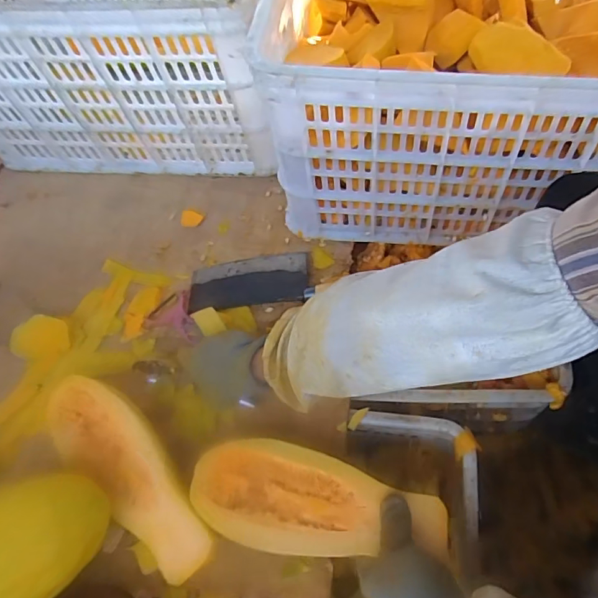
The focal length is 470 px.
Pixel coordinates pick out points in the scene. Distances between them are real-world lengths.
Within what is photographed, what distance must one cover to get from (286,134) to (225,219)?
247 millimetres

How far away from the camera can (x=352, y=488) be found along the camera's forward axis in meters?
0.506

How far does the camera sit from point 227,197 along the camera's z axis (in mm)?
809

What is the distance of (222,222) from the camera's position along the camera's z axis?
2.551 ft

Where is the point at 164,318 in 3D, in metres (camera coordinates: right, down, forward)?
(-0.182, 0.026, 0.698)

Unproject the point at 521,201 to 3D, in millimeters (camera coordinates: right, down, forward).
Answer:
(304, -134, 595)

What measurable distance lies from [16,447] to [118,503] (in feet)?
0.616

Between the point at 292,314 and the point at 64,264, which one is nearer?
the point at 292,314

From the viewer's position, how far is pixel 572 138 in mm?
494

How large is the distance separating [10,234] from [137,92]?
1.095 feet

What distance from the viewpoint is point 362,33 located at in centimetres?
62.4

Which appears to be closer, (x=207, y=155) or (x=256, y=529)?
(x=256, y=529)

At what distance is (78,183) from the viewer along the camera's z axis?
0.886 meters

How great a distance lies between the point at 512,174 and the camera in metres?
0.553

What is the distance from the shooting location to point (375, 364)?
1.276 feet

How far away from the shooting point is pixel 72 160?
881mm

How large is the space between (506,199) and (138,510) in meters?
0.582

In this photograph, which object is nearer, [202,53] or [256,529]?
[256,529]

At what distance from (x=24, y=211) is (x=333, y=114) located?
1.987 feet

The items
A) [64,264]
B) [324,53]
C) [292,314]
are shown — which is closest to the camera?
[292,314]

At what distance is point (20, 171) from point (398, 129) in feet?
2.356

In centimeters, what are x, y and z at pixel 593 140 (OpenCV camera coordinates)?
(33.8, -18.2, 48.8)

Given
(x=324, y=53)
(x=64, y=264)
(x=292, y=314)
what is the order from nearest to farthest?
(x=292, y=314)
(x=324, y=53)
(x=64, y=264)
